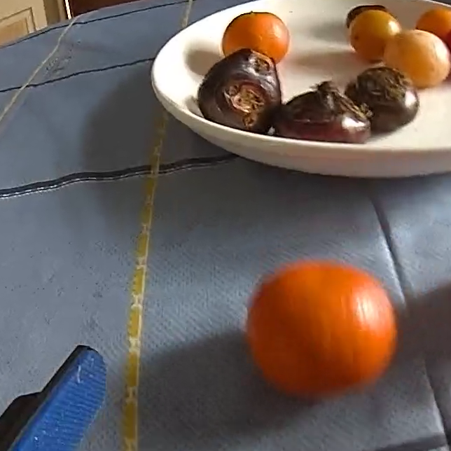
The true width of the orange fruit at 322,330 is 43 mm.
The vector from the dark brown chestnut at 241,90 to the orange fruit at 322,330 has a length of 133 mm.
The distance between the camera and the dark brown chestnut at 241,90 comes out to 201 mm.
